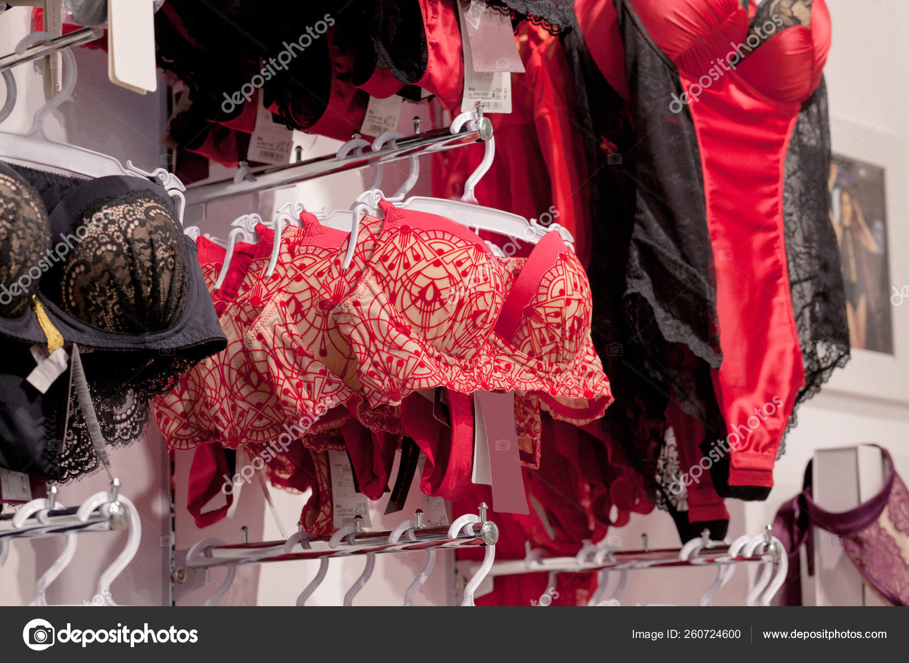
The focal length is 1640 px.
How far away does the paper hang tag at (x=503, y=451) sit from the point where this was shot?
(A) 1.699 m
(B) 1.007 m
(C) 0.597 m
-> A
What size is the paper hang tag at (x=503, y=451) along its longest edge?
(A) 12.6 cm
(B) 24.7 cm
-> A
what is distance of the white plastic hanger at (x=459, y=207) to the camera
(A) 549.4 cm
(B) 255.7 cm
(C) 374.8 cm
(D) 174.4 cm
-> D
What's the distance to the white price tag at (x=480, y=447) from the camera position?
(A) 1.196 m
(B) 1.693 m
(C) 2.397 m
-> B
